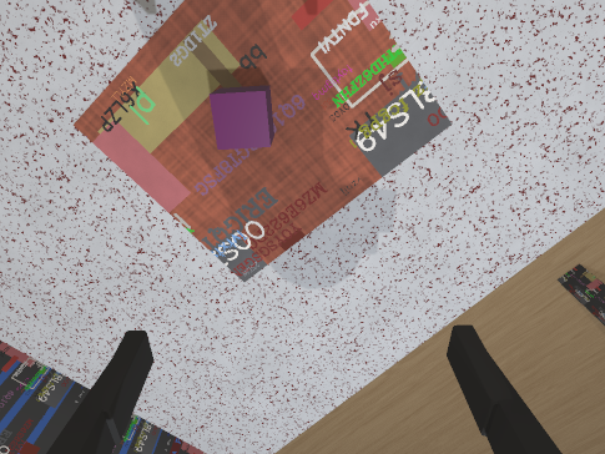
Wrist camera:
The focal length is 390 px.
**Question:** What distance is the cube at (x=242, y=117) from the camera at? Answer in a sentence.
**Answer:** The depth is 0.369 m.

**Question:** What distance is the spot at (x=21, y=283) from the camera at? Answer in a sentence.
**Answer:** The depth is 0.514 m.

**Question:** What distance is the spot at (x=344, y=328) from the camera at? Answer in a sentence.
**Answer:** The depth is 0.541 m.

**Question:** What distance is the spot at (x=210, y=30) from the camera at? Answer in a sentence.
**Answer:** The depth is 0.384 m.

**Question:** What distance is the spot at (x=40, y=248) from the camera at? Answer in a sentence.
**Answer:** The depth is 0.491 m.

